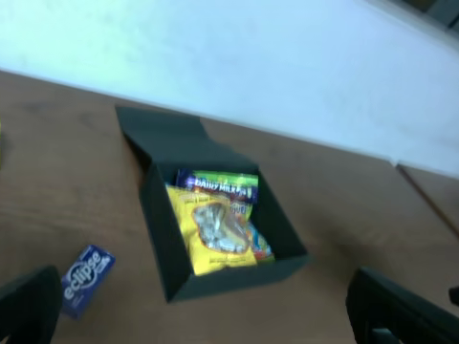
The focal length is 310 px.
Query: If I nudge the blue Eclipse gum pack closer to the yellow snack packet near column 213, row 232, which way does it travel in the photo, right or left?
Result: right
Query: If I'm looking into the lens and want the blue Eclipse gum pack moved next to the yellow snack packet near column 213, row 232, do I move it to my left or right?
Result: left
